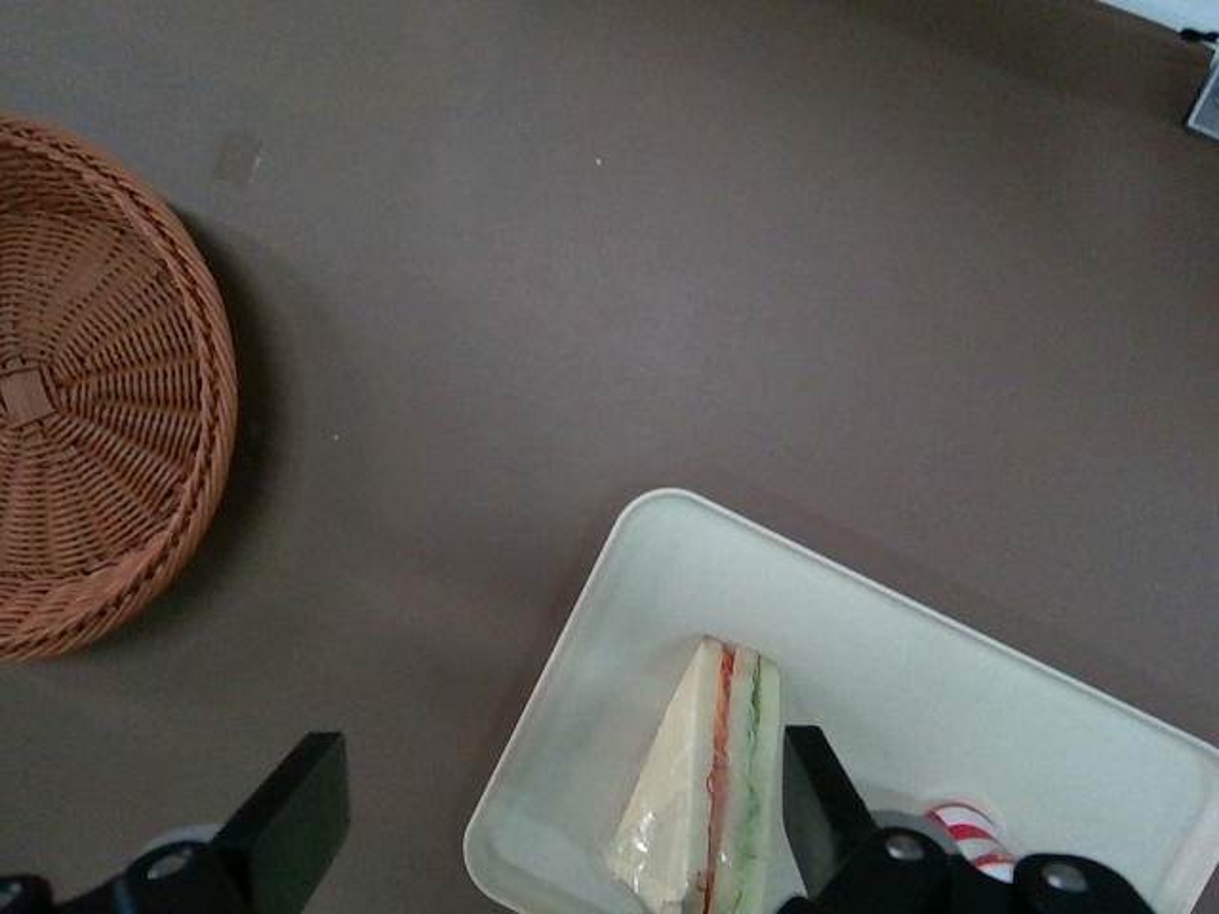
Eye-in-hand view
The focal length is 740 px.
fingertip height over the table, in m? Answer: Approx. 0.267m
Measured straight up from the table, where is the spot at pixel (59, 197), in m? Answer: Approx. 0.027m
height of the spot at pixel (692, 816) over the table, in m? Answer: Approx. 0.083m
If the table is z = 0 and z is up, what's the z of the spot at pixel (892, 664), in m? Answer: Approx. 0.000m
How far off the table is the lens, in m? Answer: Approx. 0.428m
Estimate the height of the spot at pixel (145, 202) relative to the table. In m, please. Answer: Approx. 0.060m
